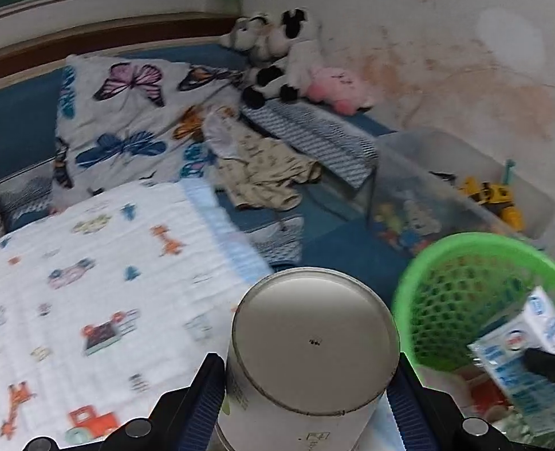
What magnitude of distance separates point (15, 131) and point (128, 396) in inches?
38.05

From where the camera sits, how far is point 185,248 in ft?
1.136

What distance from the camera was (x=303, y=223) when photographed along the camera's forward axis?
89.7cm

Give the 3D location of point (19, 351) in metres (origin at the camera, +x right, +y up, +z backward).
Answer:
(-0.222, -0.096, -0.227)

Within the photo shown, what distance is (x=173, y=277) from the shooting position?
31.4 centimetres

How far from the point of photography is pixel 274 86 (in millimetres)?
1115

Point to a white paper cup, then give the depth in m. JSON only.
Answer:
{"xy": [310, 340], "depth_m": 0.102}

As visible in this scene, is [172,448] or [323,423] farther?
[323,423]

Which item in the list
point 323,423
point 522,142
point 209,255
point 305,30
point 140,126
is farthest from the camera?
point 305,30

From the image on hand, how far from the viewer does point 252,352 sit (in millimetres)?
96

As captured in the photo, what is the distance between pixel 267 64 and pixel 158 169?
55.8cm

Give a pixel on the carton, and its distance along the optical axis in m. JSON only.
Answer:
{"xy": [504, 351], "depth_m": 0.192}

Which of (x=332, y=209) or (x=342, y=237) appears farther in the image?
(x=332, y=209)

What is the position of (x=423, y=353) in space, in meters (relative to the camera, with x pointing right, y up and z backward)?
(0.208, -0.179, -0.449)

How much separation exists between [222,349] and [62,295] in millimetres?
164

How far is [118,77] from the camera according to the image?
877mm

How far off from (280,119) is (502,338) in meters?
1.025

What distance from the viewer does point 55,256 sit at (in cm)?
31.8

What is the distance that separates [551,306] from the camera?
0.196 m
